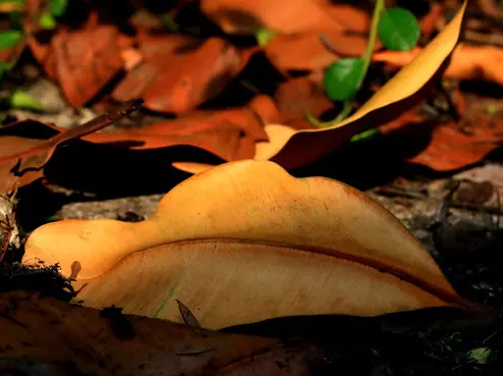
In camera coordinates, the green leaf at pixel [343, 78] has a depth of 29.6 centimeters.
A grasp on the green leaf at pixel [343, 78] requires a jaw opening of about 1.3 centimeters.
